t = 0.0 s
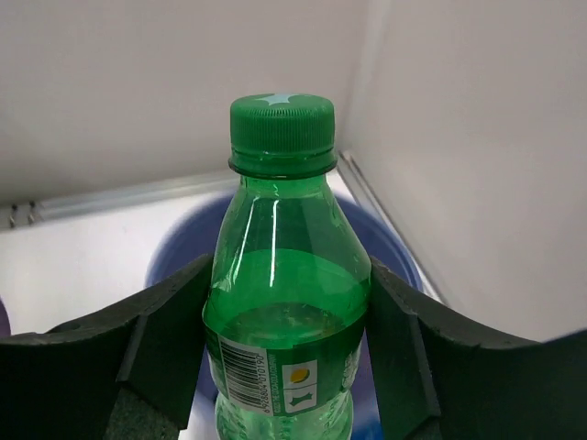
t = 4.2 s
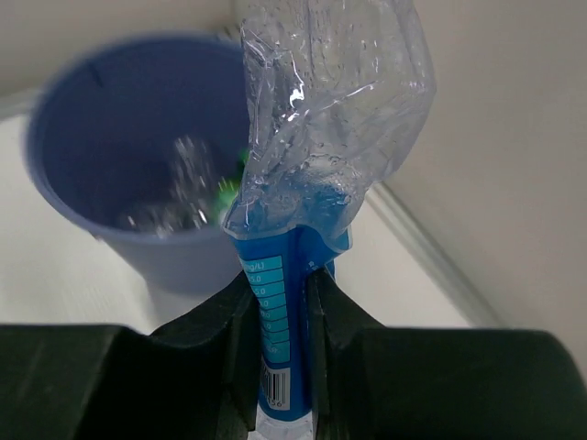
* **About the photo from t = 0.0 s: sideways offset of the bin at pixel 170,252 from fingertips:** 12 centimetres to the left
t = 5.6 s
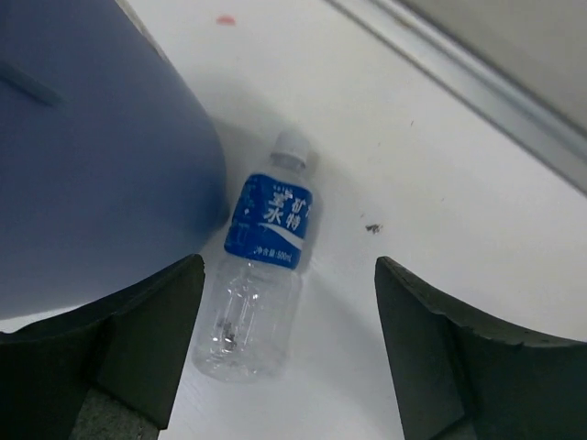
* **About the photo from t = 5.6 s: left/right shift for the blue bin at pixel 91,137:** 8 centimetres to the left
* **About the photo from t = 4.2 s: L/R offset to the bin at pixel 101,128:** 22 centimetres to the left
